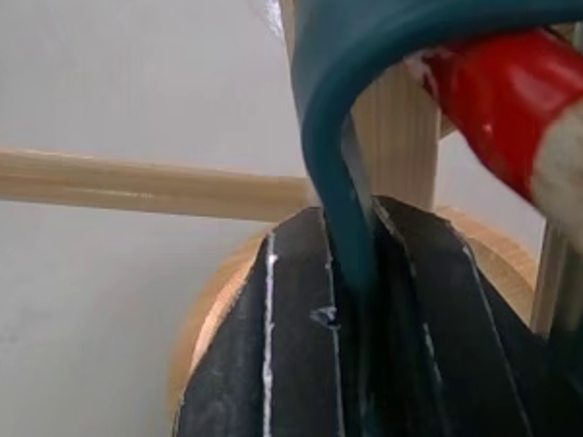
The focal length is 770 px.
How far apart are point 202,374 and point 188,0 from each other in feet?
0.969

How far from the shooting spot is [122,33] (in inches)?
13.14

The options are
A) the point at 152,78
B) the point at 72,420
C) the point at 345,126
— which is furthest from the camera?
the point at 152,78

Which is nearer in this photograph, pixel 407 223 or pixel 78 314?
pixel 407 223

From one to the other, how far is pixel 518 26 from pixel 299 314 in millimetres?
32

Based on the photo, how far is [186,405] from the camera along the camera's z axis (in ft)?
0.223

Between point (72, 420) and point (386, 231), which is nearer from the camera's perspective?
point (386, 231)

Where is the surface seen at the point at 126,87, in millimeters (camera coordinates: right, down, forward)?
(-69, -55, 316)

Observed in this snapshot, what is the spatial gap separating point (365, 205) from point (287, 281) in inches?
0.42

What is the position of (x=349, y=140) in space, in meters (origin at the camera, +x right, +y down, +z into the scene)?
(0.005, -0.007, 0.069)

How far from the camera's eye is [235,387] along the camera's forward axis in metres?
0.066

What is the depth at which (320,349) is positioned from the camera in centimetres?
6.8

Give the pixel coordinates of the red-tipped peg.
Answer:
(572, 136)

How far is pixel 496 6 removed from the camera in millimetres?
60

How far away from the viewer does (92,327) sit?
261mm

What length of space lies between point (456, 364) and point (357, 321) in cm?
1.5

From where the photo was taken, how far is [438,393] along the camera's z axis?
0.064 m

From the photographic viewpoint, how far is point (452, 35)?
0.062m
